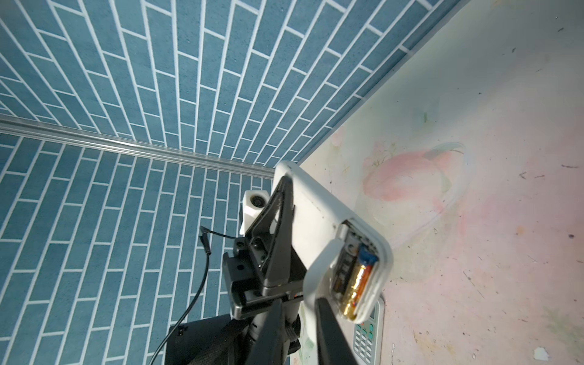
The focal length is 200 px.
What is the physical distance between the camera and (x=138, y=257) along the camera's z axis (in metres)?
0.573

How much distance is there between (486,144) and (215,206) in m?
0.695

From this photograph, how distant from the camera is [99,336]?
0.494 m

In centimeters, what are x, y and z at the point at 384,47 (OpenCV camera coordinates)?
(16.4, -25.4, 38.8)

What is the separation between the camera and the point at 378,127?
1.356 feet

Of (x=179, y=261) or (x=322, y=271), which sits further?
(x=179, y=261)

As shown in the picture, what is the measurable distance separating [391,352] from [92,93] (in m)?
0.769

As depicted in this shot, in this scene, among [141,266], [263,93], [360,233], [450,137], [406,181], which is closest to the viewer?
[360,233]

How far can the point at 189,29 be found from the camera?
13.72 inches

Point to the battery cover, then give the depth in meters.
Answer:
[321,265], 0.118 meters

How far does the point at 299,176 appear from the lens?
0.559ft

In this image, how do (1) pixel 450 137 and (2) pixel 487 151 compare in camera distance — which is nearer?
(2) pixel 487 151

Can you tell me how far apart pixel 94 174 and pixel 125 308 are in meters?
0.360

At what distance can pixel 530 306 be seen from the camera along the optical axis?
0.202 meters

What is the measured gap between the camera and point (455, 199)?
274 mm

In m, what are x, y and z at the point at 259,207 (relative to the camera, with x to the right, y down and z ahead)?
(-0.047, 0.020, 0.264)

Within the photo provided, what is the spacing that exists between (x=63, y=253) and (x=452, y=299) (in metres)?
0.817

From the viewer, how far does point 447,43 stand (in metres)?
0.311
